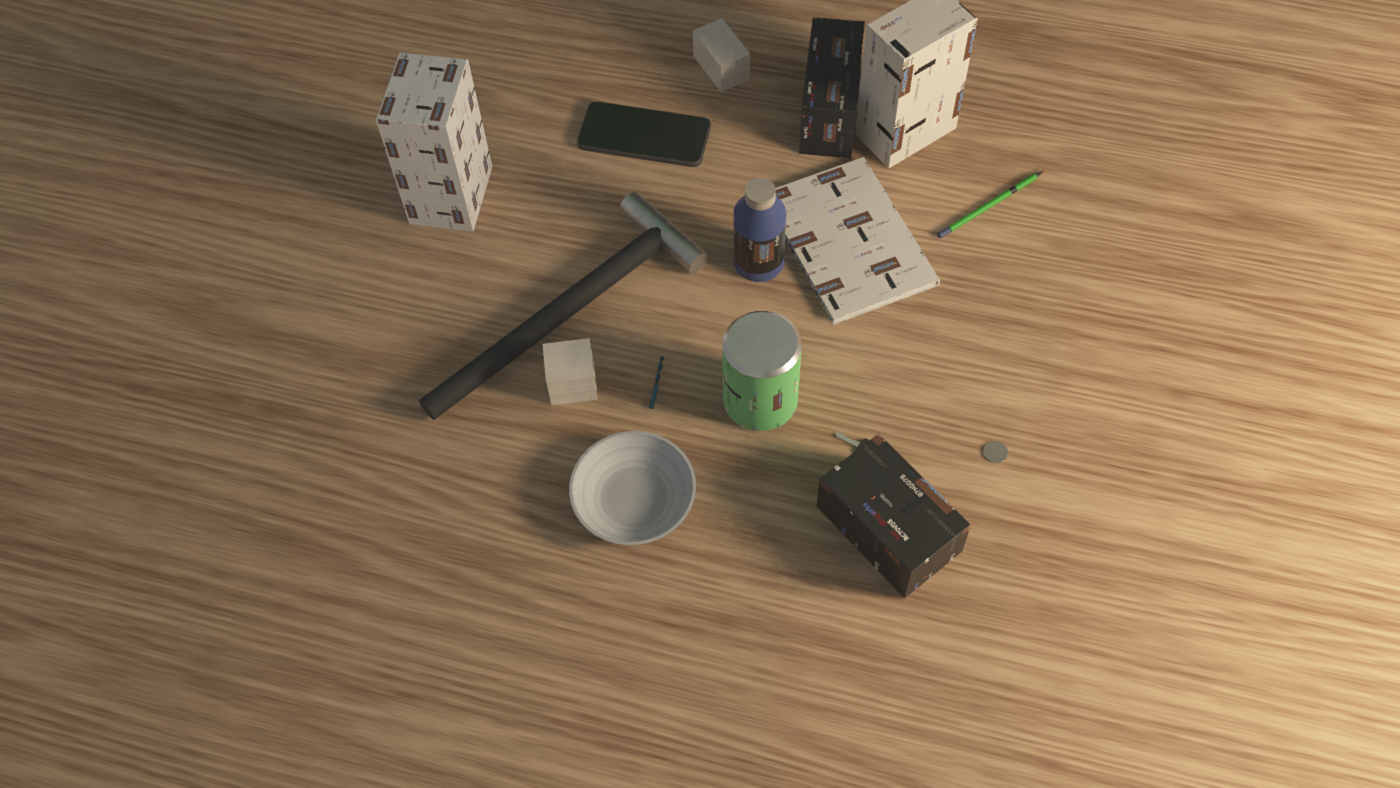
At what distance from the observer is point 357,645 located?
1.33 meters

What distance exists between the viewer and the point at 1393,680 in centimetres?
129.2

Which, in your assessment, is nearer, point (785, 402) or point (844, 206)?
point (785, 402)

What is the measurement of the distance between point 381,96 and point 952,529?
0.83 meters

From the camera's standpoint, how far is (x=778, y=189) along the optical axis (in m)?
1.57

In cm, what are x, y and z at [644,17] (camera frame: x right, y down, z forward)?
(-6.5, -44.3, 171.4)

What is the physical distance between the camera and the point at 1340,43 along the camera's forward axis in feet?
5.48

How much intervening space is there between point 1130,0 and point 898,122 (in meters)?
0.39

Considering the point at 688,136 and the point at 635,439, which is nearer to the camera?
the point at 635,439

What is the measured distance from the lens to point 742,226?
57.16 inches

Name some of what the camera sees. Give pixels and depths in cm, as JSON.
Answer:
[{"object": "phone", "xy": [644, 134], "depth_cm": 161.4}, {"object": "box", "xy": [913, 76], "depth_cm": 148.0}]

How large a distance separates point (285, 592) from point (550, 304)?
15.10 inches

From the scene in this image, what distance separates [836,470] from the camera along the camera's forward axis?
1341 millimetres

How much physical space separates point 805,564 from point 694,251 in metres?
0.36

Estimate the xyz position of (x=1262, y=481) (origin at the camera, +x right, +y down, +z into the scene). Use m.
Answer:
(0.538, 0.084, 1.393)

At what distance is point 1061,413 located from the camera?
4.708 feet

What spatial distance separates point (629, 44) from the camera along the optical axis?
66.66 inches
